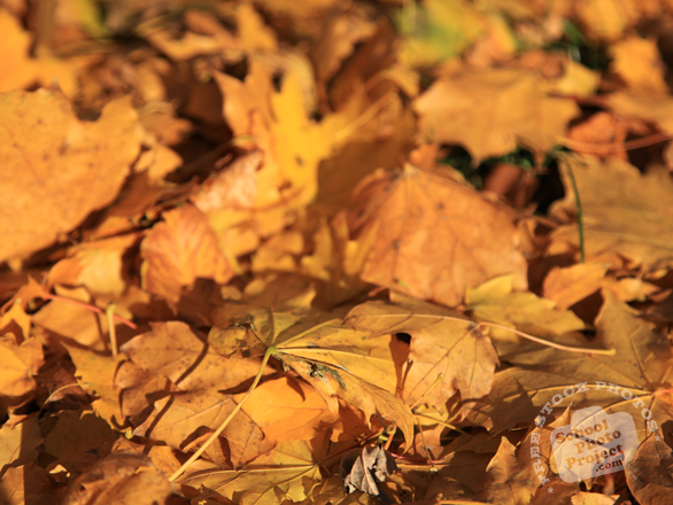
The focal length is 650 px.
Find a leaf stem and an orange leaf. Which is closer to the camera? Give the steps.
Leaf stem: at (227, 419), depth: about 31.0 cm
Orange leaf: at (434, 234), depth: about 40.5 cm
Comparison: 31.0 < 40.5
Closer to the camera: leaf stem
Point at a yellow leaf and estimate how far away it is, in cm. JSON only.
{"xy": [494, 111], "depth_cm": 46.7}
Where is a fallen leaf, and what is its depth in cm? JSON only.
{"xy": [319, 357], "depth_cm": 31.1}
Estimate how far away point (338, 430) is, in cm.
31.8
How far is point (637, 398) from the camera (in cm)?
32.3
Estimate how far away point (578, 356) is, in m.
0.344
